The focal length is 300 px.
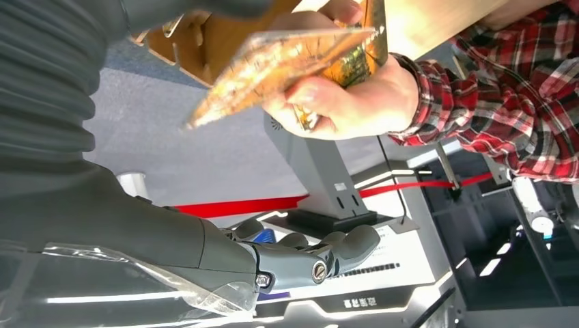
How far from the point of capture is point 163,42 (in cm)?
22.9

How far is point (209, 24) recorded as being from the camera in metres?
0.252
